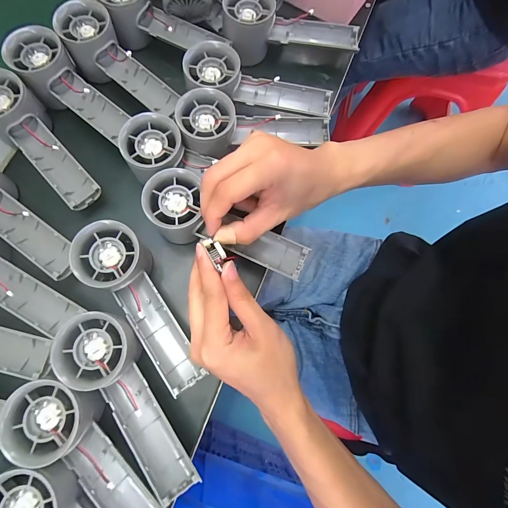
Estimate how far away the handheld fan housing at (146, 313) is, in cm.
25.4
